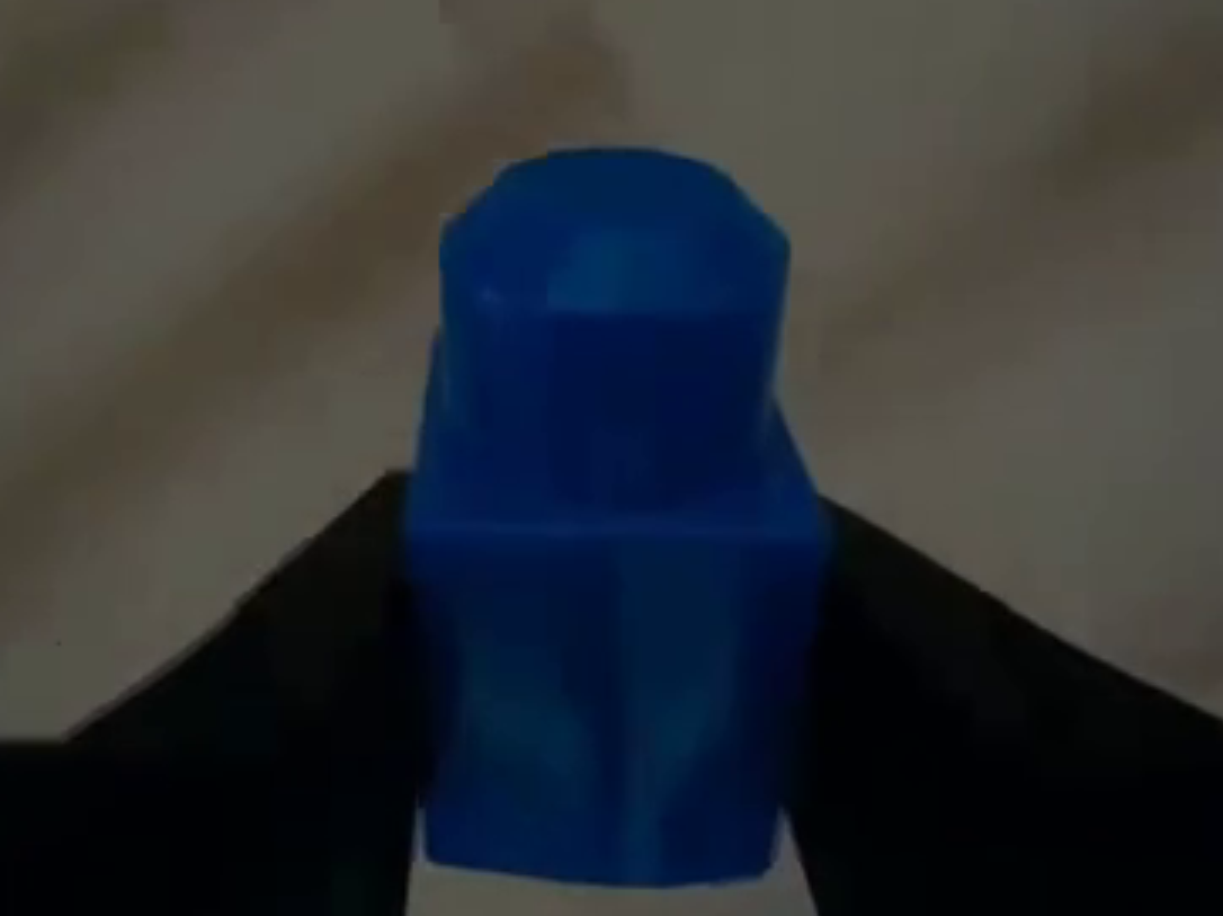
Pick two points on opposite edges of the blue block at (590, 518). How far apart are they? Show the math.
True size ≈ 3.0 cm
Edge pixels: (407, 518), (819, 518)
Size in pixels = 819 - 407 = 412 px
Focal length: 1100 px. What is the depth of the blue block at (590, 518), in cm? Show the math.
Distance from the camera = focal length * true size / size in pixels = 1100 * 3.0 / 412 = 8.0 cm
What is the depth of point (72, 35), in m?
0.236
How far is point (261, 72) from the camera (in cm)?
23.9
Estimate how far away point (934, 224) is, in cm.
25.2
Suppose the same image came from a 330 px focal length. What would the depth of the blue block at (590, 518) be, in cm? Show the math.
Distance from the camera = focal length * true size / size in pixels = 330 * 3.0 / 412 = 2.4 cm
